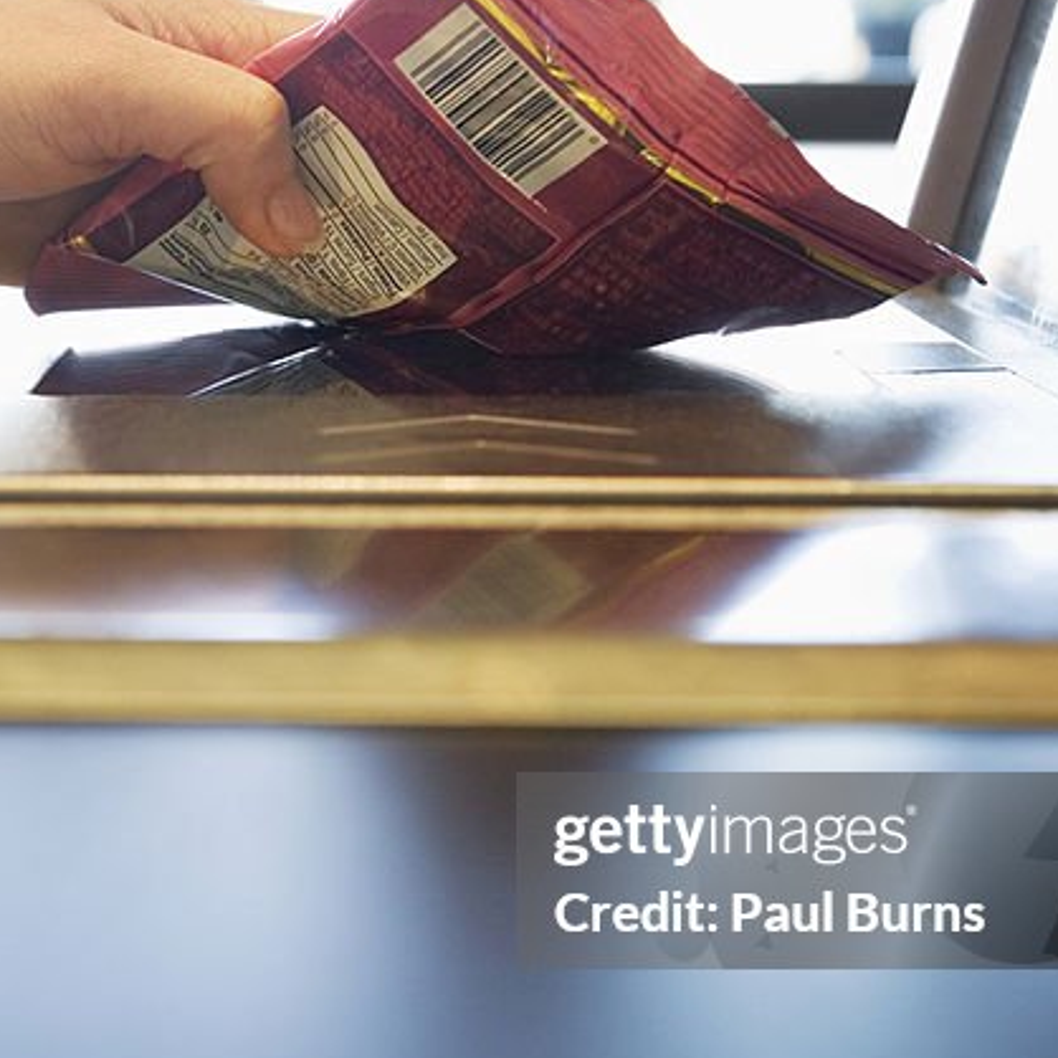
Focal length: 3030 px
Q1. what's the real distance the barcode on packet near x=497, y=102 to the white label on packet near x=335, y=269
A rough figure will do. Reply in plain English.
A1. 6 cm

Q2. How wide do my fingers need to spread to hold the white label on packet near x=335, y=269? A rough figure will do. Reply in plain English.
A2. Best guess: 4 cm.

Q3. Tell me how long the barcode on packet near x=497, y=102 is, end to end. A rough figure will do. Reply in plain English.
A3. Around 4 cm long.

Q4. What depth does the camera see the snack packet near x=504, y=173 at? A rough figure will do. Reply in plain English.
A4. 61 cm from the camera.

